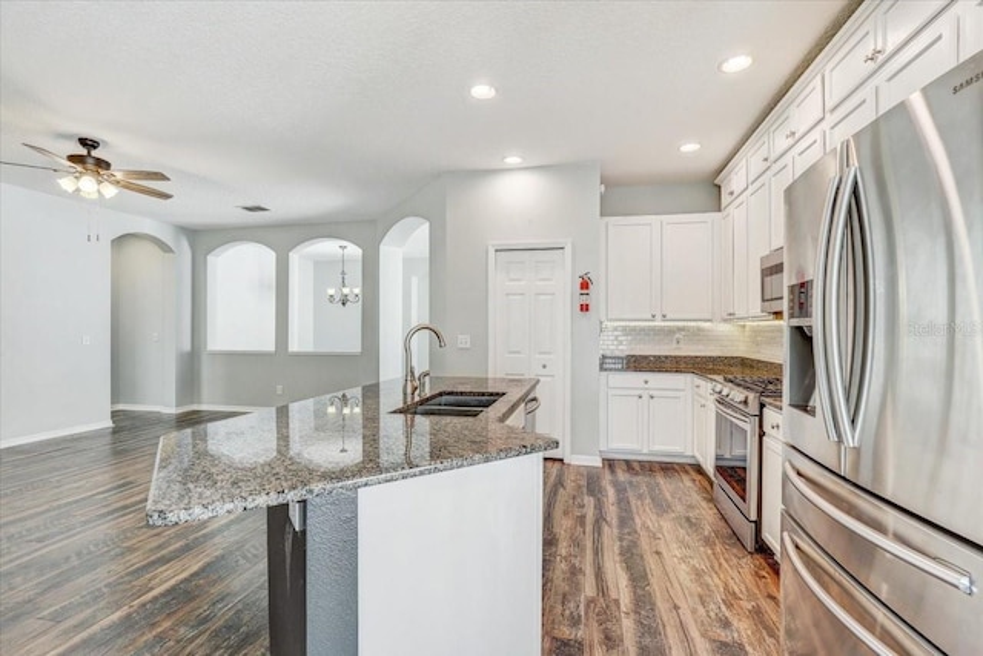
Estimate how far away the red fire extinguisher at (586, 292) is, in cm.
446.1
